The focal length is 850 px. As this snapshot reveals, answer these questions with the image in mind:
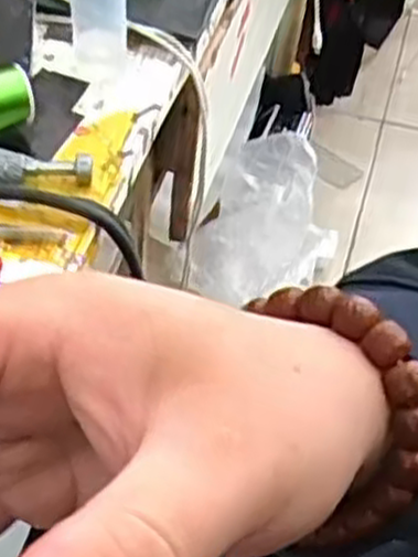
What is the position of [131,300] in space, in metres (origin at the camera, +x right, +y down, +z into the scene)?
(-0.018, 0.005, 0.193)

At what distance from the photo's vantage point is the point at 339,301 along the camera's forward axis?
239 mm

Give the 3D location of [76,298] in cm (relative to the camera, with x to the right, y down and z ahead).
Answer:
(-3.0, 0.5, 19.1)

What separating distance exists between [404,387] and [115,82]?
1.411ft

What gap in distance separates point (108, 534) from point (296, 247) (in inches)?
53.99

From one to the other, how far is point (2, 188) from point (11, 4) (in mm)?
169

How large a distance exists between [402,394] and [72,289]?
9.1cm

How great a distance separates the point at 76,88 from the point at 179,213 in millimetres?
181

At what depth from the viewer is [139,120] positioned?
0.568 metres

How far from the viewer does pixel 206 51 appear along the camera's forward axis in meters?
0.663

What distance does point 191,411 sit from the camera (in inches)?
7.04

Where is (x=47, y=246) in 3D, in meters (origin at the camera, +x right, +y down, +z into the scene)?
(-0.090, -0.017, 0.476)

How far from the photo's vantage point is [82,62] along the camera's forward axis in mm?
605

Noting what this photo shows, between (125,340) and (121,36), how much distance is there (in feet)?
1.536

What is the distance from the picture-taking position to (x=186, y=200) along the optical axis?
0.739 metres

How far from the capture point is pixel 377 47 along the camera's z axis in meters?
2.060

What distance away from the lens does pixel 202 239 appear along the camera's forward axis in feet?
5.209

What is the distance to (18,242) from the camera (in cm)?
47.8
